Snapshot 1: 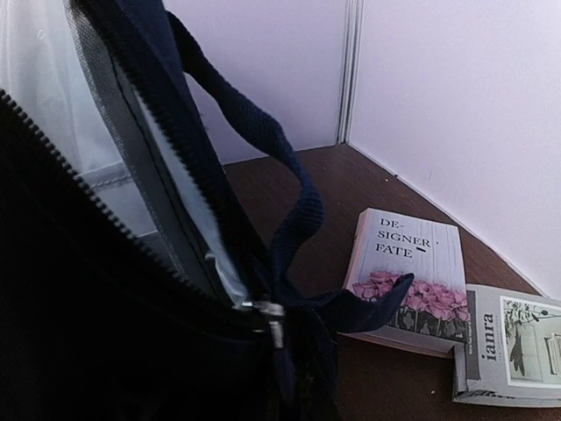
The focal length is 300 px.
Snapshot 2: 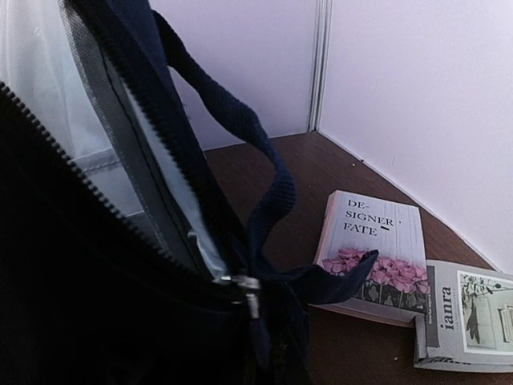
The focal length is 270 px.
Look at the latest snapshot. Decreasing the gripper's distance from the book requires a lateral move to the right.
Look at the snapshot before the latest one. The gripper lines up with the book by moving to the right.
